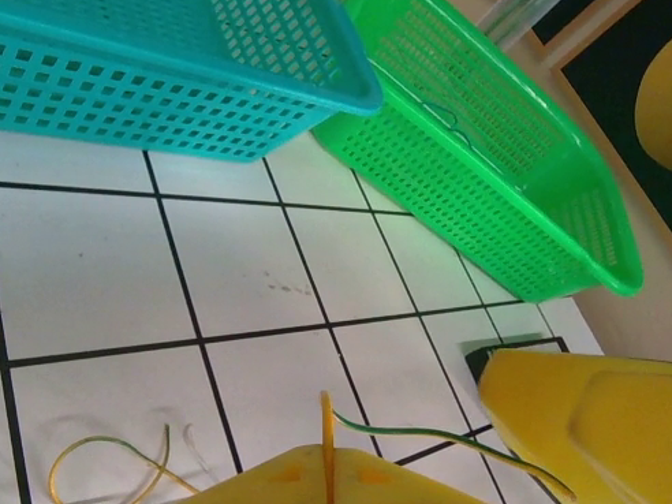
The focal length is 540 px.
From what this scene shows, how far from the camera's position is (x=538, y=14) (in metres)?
0.74

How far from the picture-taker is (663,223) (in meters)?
0.64

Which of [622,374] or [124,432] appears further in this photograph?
[124,432]

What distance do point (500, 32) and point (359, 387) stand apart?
1.988 ft

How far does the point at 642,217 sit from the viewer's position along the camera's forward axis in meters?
0.66

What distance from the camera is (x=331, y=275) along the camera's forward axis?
399 millimetres

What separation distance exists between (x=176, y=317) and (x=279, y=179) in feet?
0.52

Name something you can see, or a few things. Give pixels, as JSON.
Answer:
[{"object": "yellow-green cable", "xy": [426, 432]}]

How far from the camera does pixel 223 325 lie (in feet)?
1.04

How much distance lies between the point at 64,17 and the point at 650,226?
0.65 metres

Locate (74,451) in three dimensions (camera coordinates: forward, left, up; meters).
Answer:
(0.230, 0.116, -0.089)

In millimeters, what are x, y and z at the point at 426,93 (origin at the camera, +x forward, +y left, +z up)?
(643, -105, 184)

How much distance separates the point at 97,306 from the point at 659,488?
25.7 centimetres

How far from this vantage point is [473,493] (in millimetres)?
369

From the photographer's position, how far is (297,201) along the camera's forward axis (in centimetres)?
42.0

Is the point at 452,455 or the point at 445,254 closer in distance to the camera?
the point at 452,455

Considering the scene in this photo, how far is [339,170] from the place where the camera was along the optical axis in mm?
478

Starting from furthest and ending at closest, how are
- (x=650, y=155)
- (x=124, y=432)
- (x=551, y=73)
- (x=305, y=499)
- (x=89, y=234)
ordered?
(x=551, y=73) > (x=650, y=155) > (x=89, y=234) > (x=124, y=432) > (x=305, y=499)
